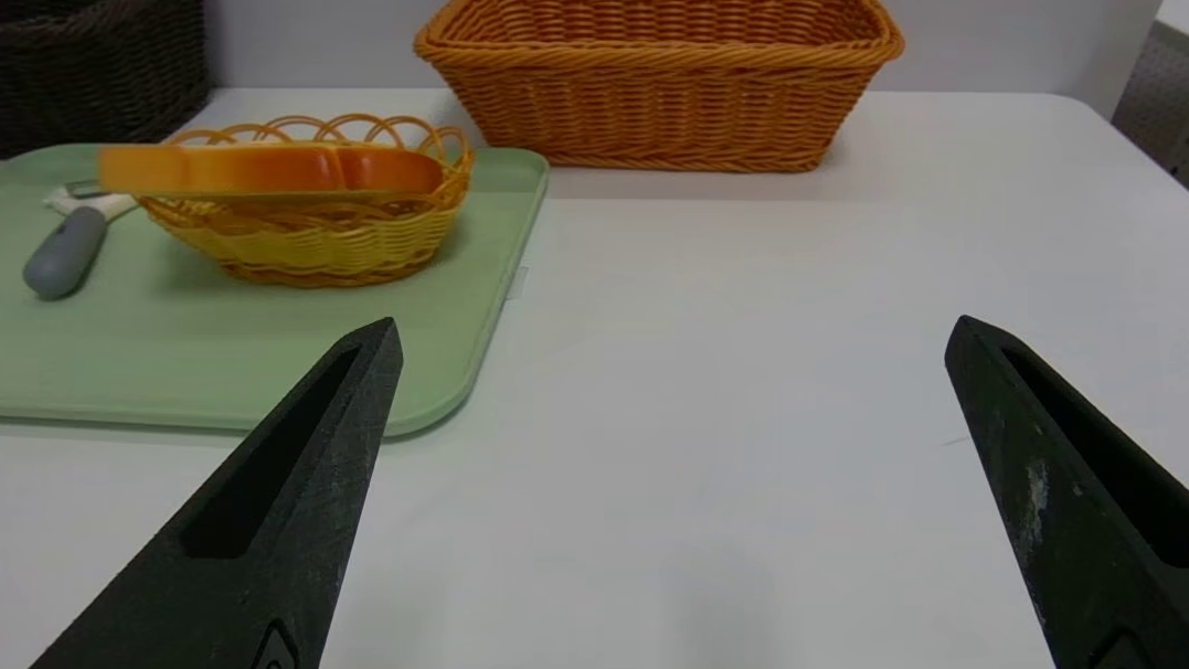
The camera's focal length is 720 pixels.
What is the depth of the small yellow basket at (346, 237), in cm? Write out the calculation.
True span ≈ 15.1 cm
Edge pixels: (143, 205), (464, 196)
Apparent span = √((464 − 143)² + (205 − 196)²) = 321 px
Depth = focal length × true span / apparent span = 720 × 15.1 / 321 = 33.9 cm
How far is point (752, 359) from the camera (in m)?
0.325
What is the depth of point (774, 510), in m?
0.259
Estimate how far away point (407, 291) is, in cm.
37.0
